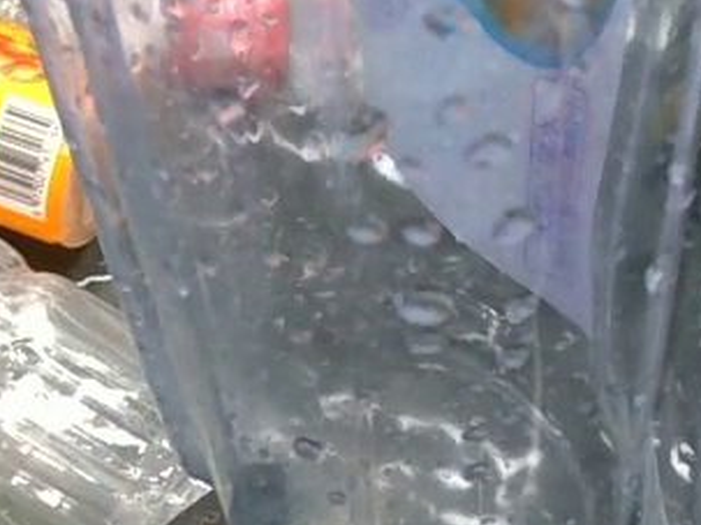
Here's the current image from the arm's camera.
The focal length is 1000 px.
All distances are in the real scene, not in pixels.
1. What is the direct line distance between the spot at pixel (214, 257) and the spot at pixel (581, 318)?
30 millimeters
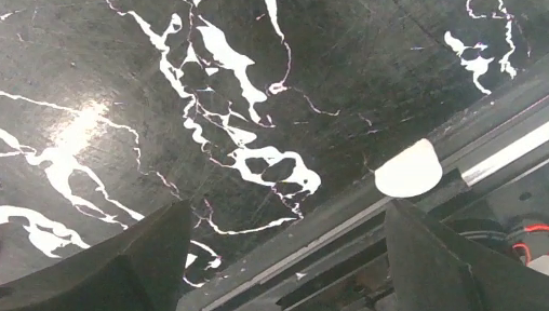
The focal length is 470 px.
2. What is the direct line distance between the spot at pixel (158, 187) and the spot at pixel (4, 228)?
76 millimeters
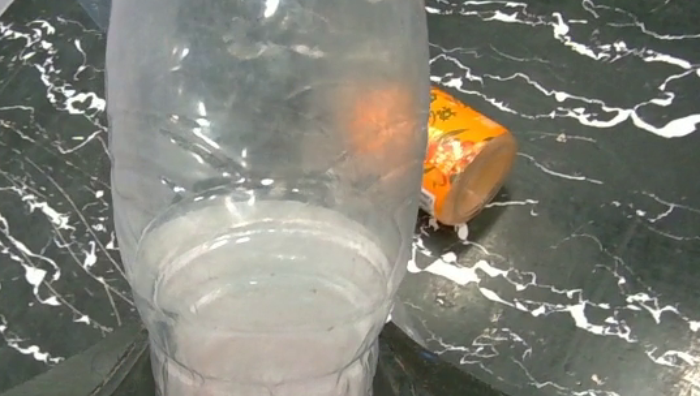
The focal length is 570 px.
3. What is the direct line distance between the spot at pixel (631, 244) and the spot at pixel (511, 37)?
170 millimeters
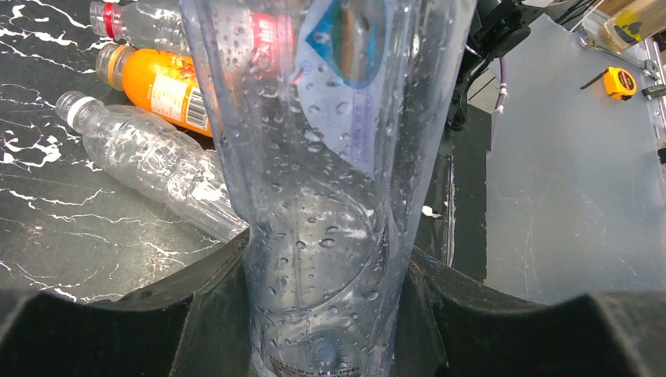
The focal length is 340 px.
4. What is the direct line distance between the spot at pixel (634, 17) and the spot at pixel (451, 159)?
527 millimeters
